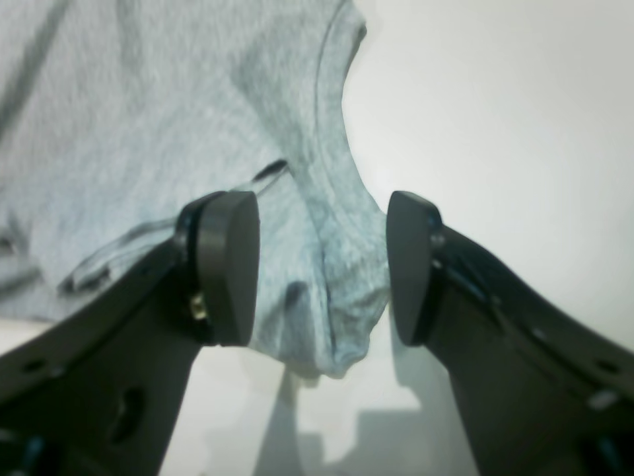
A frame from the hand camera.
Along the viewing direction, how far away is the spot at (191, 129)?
I'd estimate 24.0 centimeters.

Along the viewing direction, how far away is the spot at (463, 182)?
I'd estimate 21.8 centimeters.

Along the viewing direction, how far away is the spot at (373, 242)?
I'd estimate 20.0 centimeters.

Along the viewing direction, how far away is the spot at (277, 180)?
I'd estimate 22.1 centimeters.

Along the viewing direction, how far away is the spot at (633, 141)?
I'd estimate 20.8 centimeters.

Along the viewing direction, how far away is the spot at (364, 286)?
I'd estimate 19.3 centimeters.

